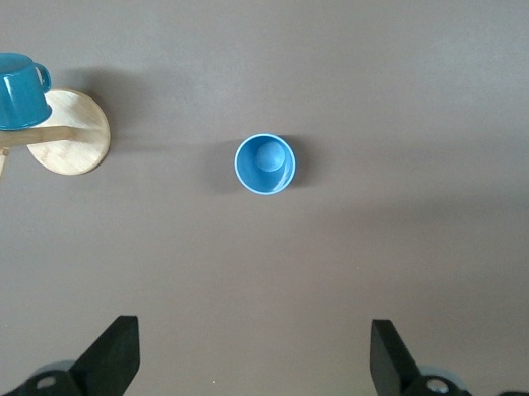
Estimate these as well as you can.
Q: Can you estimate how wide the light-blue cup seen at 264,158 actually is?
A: 3.5 inches
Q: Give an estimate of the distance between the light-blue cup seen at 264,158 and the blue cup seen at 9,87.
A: 13.0 inches
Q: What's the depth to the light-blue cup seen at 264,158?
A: 23.6 inches
